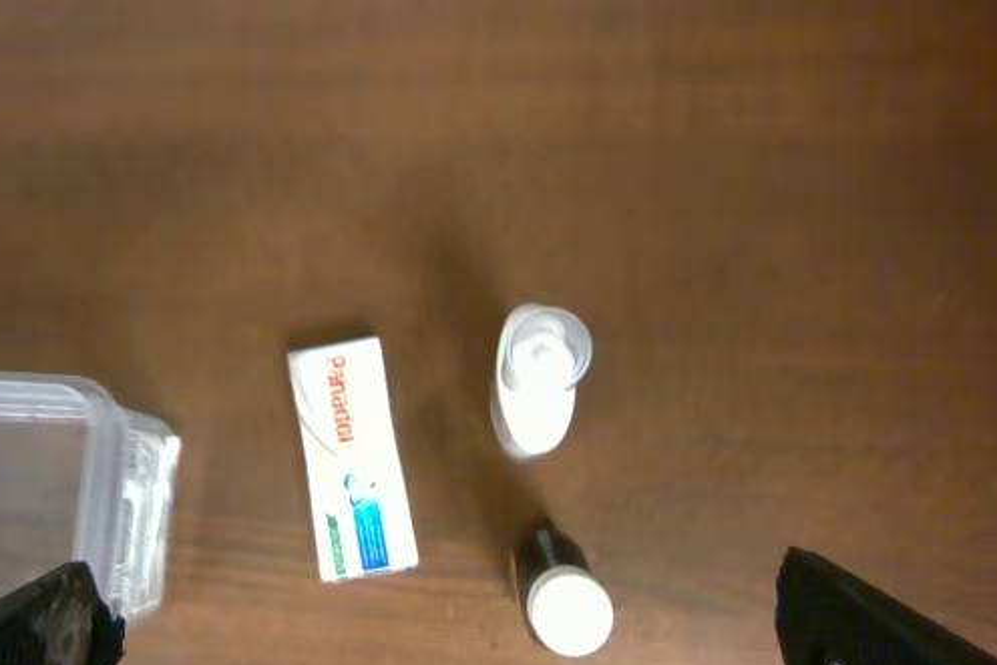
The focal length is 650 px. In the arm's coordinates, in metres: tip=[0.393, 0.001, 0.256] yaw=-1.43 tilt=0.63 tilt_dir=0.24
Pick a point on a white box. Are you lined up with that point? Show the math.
White box: pixel (362, 523)
Going straight down, the gripper lands at: (449, 518)
Error right in the image ≈ -0.044 m
Error up in the image ≈ -0.002 m
Image right, in the arm's axes = (cos(yaw), sin(yaw)) = (cos(-1.43), sin(-1.43)) = (0.140, -0.990)
Image up, in the arm's axes = (-sin(yaw), cos(yaw)) = (0.990, 0.140)
Move = error right · image right + error up · image up = -0.044 · (0.140, -0.990) + (-0.002) · (0.990, 0.140) = (-0.008, 0.043) m
New position = tip + move = (0.393, 0.001) + (-0.008, 0.043) = (0.385, 0.044) m
Length of the move = √((-0.008)² + 0.043²) = 0.044 m
Lined up (within 0.02 m)? 0.044 ≥ 0.02, so no
